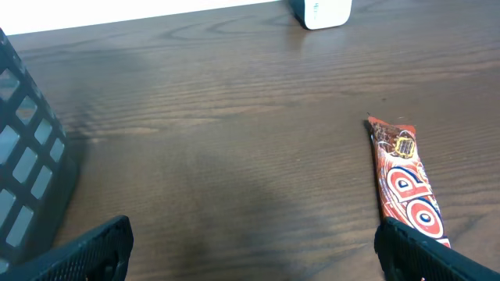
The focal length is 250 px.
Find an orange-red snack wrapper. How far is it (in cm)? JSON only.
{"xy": [408, 203], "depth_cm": 21.5}
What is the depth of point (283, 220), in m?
0.22
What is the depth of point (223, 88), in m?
0.35
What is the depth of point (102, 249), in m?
0.08
